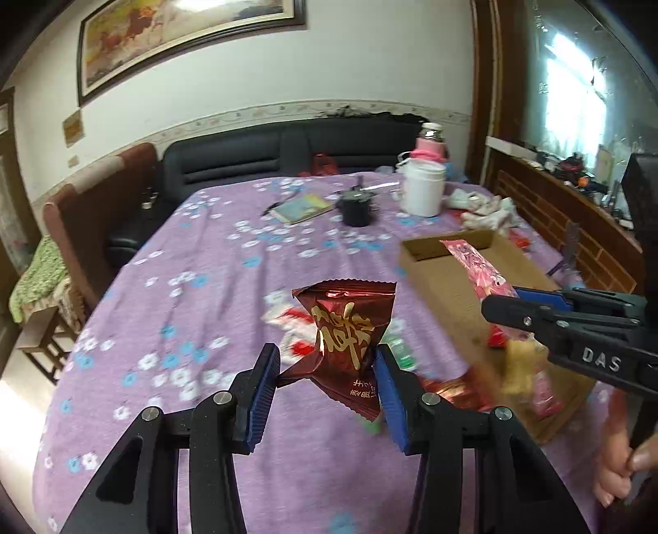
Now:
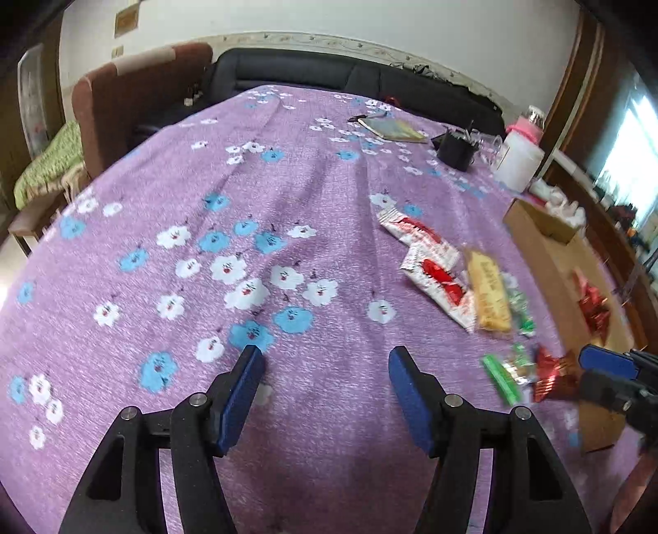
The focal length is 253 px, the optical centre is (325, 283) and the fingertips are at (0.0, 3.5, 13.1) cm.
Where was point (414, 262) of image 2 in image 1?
[286, 348]
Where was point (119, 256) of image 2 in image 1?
[120, 378]
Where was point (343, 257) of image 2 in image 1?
[242, 355]
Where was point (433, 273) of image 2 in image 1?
[301, 351]
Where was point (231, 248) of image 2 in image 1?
[181, 363]
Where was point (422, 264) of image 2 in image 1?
[293, 347]
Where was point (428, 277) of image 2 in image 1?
[297, 355]
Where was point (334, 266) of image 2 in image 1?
[237, 363]
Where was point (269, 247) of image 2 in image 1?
[200, 358]
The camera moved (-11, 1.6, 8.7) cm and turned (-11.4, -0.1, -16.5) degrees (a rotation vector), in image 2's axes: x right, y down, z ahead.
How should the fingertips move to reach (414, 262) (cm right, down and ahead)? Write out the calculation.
In image 1: (286, 348)
Lens distortion: small
Corrected for the turn = (286, 348) rotated by (11.4, 0.1, 16.5) degrees = (278, 284)
Parallax in x = 278 − 414 = -136 px
Pixels from centre = 278 − 325 = -47 px
Depth = (focal length × move right − pixels from centre × move ahead) / parallax = (253 × (-11) − (-47) × 8.7) / (-136) = (-2783 − (-408.9)) / (-136) = -2374.1 / (-136) = 17.5 cm
Right of the camera ≈ 6.5 cm
Down from the camera ≈ -1.5 cm
From the fingertips = (right, down, depth) − fingertips = (6.5, -1.5, 17.5) − (0.0, 3.5, 13.1) = (6.5, -5.0, 4.4) cm
Between the fingers? no
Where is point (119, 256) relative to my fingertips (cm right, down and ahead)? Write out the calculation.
In image 1: (120, 378)
Lens distortion: too large to triangulate
Depth by eye ≈ 13.8 cm
Right of the camera ≈ -15.0 cm
Down from the camera ≈ -1.9 cm
From the fingertips = (right, down, depth) − fingertips = (-15.0, -1.9, 13.8) − (0.0, 3.5, 13.1) = (-15.0, -5.4, 0.7) cm
Between the fingers? no
